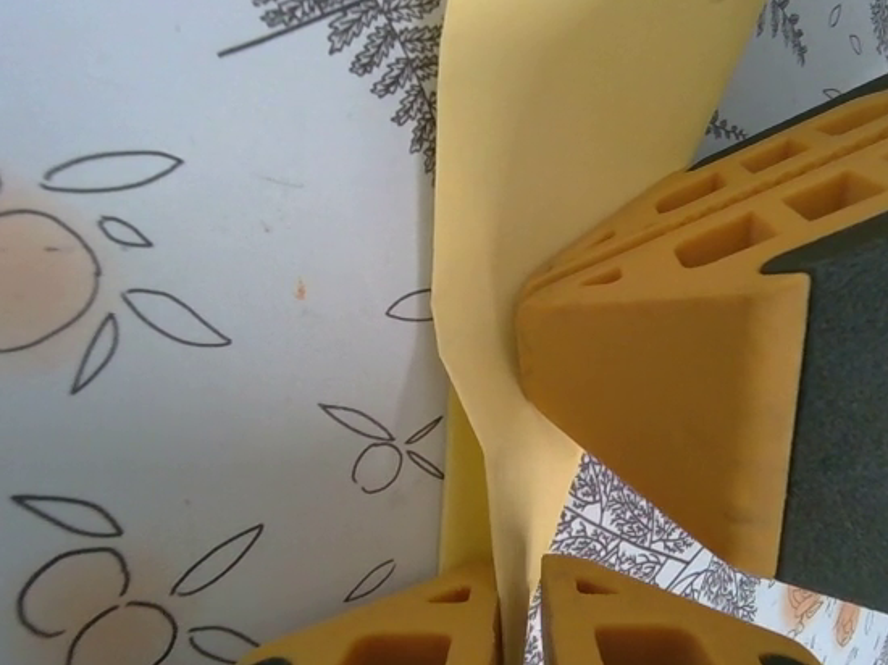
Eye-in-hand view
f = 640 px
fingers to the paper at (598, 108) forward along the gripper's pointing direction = 0.027 m
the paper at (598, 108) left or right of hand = Right
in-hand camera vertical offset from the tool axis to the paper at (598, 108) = 0.064 m up
